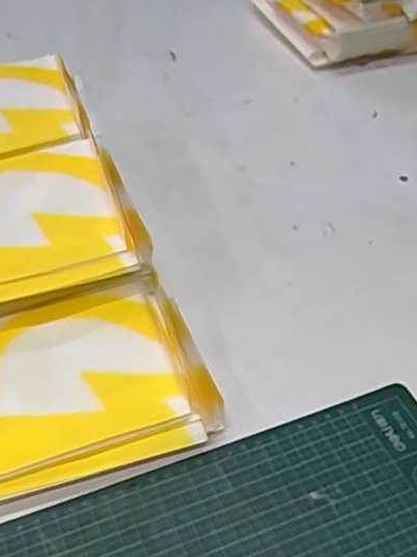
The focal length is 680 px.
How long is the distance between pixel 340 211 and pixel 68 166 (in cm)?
24.2

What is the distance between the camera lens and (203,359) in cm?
45.5

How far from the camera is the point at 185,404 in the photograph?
0.41 meters

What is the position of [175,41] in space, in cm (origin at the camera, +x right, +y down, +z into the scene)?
(-4.2, -29.9, 85.8)

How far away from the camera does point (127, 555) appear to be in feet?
1.19

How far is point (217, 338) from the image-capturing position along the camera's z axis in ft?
1.57

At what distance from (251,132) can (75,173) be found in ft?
0.81

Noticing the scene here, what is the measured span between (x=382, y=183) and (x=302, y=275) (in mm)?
164

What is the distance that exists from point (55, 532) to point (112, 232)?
0.19m

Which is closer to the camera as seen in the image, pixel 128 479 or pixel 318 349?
pixel 128 479

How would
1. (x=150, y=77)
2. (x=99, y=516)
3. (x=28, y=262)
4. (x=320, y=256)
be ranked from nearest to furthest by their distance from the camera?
(x=99, y=516), (x=28, y=262), (x=320, y=256), (x=150, y=77)

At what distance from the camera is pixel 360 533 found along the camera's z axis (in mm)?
379

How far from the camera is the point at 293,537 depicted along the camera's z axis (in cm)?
37.6

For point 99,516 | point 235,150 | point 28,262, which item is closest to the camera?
point 99,516

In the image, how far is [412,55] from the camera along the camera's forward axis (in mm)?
842

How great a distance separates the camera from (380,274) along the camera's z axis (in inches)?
21.37

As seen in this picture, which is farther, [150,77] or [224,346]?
[150,77]

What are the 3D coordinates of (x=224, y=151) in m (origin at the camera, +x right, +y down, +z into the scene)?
(0.016, -0.125, 0.664)

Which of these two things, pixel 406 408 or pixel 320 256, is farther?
pixel 320 256

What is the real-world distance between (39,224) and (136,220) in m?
0.07

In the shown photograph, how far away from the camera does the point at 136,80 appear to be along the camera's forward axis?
76.6cm

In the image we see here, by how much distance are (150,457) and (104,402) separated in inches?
1.69

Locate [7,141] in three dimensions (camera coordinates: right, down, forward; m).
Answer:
(-0.158, -0.108, 0.531)
